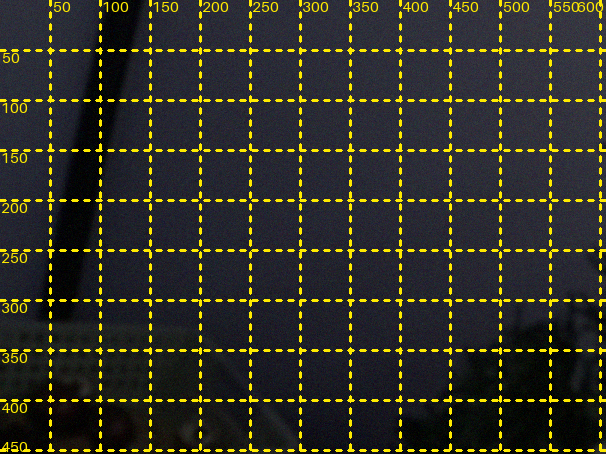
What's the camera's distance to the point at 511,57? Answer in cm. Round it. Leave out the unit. 72
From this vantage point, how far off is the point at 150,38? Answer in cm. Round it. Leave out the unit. 83
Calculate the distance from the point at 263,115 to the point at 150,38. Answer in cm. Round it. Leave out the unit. 15
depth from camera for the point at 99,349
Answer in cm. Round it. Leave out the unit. 72
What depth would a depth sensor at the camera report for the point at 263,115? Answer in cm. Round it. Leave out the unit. 81
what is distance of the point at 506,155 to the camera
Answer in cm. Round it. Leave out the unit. 74
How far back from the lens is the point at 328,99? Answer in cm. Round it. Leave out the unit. 78
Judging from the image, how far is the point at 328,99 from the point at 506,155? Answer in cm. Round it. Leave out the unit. 18
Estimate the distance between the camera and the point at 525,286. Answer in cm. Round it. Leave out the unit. 75
